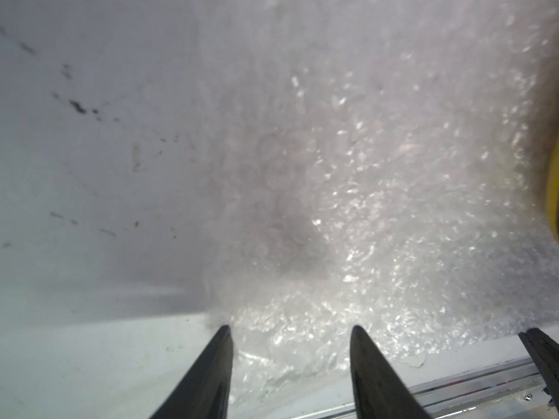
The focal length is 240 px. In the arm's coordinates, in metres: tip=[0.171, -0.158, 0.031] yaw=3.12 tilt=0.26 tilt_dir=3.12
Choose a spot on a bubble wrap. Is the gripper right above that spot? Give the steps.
Bubble wrap: at (382, 104)
Where the gripper would land: (287, 304)
Offset right in the image ≈ 0.031 m
Offset up in the image ≈ 0.079 m
Image right, in the arm's axes = (cos(yaw), sin(yaw)) = (cos(3.12), sin(3.12)) = (-1.000, 0.022)
Image up, in the arm's axes = (-sin(yaw), cos(yaw)) = (-0.022, -1.000)
Move = offset right × image right + offset up × image up = 0.031 × (-1.000, 0.022) + 0.079 × (-0.022, -1.000) = (-0.033, -0.078) m
New position = tip + move = (0.171, -0.158) + (-0.033, -0.078) = (0.138, -0.236) m
Length of the move = √((-0.033)² + (-0.078)²) = 0.085 m
Lined up (within 0.02 m)? 0.085 ≥ 0.02, so no
